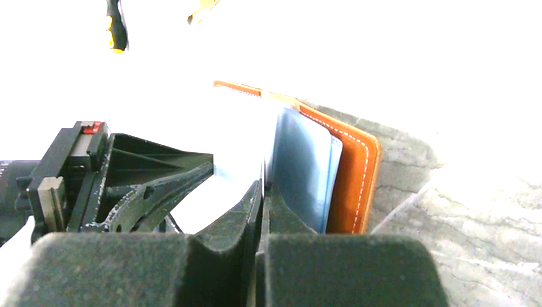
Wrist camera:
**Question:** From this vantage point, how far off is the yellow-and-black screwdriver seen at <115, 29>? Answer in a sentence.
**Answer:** Measured from the camera, the yellow-and-black screwdriver seen at <115, 29> is 39.4cm away.

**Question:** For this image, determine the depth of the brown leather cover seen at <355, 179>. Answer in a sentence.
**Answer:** The depth of the brown leather cover seen at <355, 179> is 11.6cm.

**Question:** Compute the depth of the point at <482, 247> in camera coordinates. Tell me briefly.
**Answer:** The point at <482, 247> appears at a camera distance of 9.7cm.

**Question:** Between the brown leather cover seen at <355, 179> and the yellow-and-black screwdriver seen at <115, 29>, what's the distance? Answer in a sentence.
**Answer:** In the real scene, the brown leather cover seen at <355, 179> and the yellow-and-black screwdriver seen at <115, 29> are separated by 42.6cm, point to point.

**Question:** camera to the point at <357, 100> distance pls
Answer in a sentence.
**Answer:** In this image, the depth of the point at <357, 100> is roughly 12.7cm.

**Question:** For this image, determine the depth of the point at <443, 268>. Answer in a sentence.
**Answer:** The estimated depth of the point at <443, 268> from the camera is 10.9cm.

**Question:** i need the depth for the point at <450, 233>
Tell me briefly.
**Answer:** The point at <450, 233> lies at roughly 10.5cm from the camera.

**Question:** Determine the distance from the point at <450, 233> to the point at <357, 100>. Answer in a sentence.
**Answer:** The straight-line distance between the point at <450, 233> and the point at <357, 100> is 6.6cm.

